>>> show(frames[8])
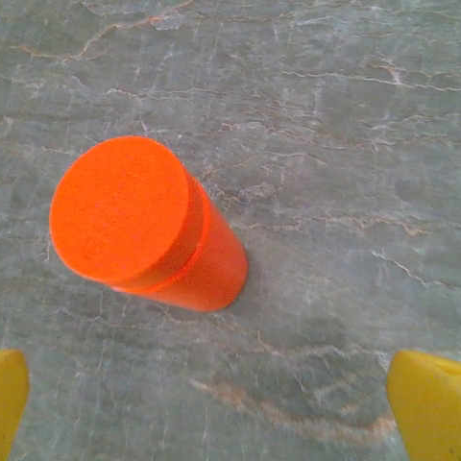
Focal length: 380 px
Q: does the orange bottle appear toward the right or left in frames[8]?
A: left
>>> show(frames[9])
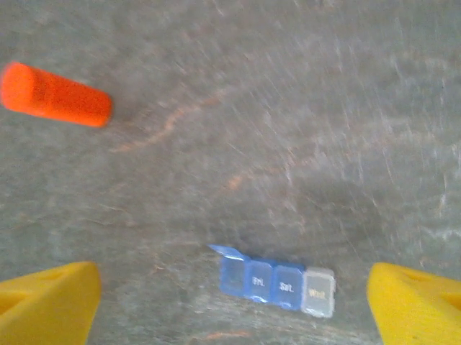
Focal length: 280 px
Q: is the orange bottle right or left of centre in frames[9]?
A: left
